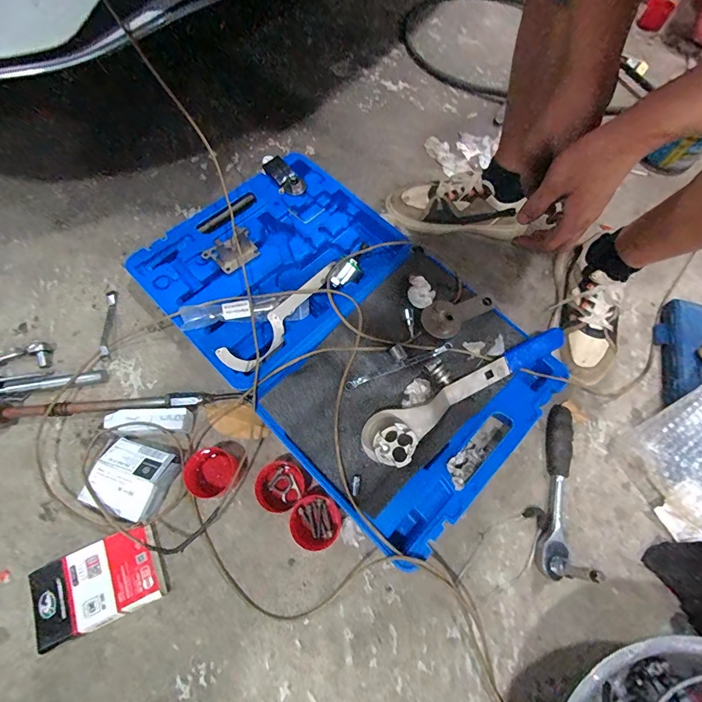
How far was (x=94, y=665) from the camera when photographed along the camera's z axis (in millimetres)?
462

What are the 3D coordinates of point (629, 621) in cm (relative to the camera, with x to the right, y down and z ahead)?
(37.7, 36.6, 50.0)

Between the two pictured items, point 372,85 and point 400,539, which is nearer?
point 400,539

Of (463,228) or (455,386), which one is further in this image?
(463,228)

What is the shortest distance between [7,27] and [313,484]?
72.2 cm

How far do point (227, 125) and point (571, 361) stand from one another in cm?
85.0

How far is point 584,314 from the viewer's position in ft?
1.952

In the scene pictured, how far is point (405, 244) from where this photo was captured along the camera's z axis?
660mm

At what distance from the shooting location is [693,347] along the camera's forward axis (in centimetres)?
62.5

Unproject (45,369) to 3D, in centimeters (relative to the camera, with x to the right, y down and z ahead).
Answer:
(-49.0, 2.9, 59.3)

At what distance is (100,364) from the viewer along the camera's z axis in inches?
23.36

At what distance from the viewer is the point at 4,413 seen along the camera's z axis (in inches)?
20.98

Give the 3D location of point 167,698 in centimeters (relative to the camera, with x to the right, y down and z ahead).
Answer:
(-22.3, 42.2, 44.9)

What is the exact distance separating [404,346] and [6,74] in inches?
25.14

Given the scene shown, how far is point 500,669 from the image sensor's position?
47.4cm

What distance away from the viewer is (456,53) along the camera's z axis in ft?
3.324

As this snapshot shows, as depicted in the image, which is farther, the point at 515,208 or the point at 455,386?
the point at 515,208

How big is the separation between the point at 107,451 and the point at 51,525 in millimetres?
124

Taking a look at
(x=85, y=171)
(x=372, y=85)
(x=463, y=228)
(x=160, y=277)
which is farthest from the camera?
(x=372, y=85)

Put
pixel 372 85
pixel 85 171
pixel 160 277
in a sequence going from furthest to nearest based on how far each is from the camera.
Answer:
pixel 372 85
pixel 85 171
pixel 160 277

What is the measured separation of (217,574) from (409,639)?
0.269m

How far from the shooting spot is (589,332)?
1.986 feet

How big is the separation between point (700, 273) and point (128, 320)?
108.1cm
